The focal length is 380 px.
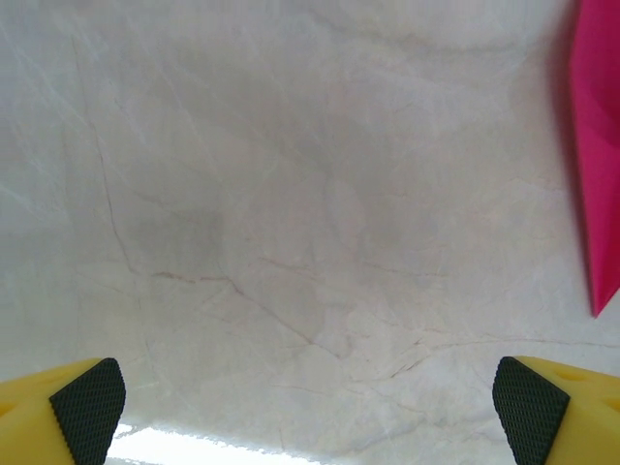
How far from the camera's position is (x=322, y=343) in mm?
161

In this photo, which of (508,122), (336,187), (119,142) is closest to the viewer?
(119,142)

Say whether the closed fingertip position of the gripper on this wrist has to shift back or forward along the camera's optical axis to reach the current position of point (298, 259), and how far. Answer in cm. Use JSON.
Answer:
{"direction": "forward", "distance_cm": 6.5}

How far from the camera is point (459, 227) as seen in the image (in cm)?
18.2

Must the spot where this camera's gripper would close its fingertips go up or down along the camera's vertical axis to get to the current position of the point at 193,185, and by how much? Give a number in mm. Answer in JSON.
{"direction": "up", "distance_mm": 54}

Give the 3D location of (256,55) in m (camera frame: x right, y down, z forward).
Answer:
(-0.020, -0.072, 0.154)

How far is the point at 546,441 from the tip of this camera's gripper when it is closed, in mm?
51

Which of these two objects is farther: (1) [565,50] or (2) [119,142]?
(1) [565,50]

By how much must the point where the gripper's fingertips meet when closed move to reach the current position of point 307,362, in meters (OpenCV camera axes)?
(0.000, 0.019, 0.066)

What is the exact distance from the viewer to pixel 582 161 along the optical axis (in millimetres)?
199

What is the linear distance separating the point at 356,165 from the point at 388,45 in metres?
0.058

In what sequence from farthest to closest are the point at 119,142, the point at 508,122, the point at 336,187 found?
the point at 508,122 → the point at 336,187 → the point at 119,142

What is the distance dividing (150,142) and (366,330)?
11.7 cm

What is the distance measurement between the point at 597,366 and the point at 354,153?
0.600 feet

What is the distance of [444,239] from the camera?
0.588ft

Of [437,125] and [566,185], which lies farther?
[566,185]

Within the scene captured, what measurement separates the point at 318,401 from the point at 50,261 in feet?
0.381

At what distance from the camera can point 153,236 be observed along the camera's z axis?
0.141 m

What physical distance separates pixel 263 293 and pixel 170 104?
8.1 cm

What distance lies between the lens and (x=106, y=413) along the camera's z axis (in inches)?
3.41

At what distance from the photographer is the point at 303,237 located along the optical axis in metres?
0.159

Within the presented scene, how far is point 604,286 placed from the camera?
20.7 centimetres

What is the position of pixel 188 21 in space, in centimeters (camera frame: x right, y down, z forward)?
(-4.5, -8.2, 14.6)

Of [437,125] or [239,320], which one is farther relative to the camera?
[437,125]

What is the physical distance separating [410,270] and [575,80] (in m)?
0.139

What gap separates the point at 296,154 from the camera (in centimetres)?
15.8

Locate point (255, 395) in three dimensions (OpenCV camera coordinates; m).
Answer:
(-0.020, 0.065, 0.152)
